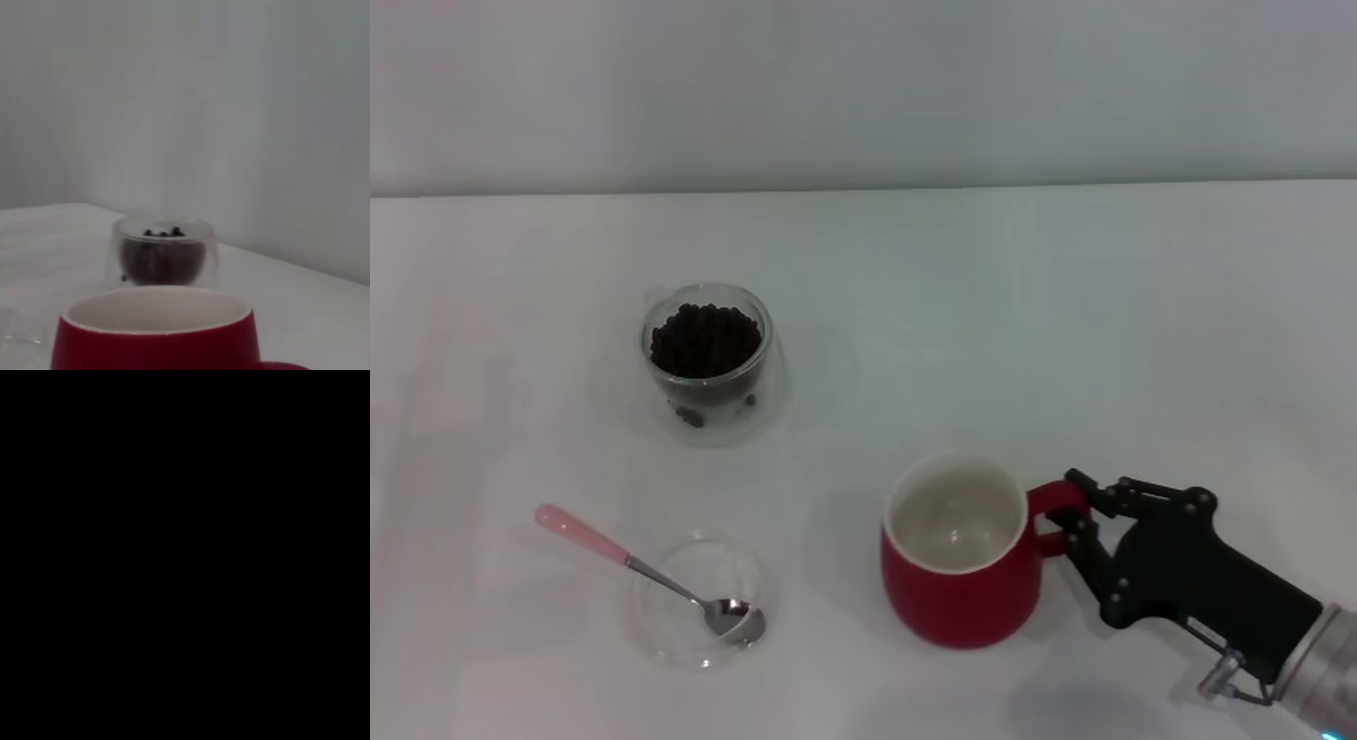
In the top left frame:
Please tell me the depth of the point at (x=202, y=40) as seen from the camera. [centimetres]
about 60.2 centimetres

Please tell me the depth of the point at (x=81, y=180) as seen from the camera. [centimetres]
about 81.4 centimetres

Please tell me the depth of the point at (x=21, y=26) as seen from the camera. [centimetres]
about 86.8 centimetres

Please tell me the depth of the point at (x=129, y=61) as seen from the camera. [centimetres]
about 69.8 centimetres

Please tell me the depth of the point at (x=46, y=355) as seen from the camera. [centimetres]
about 35.9 centimetres

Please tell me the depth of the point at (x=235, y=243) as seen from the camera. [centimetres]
about 61.6 centimetres

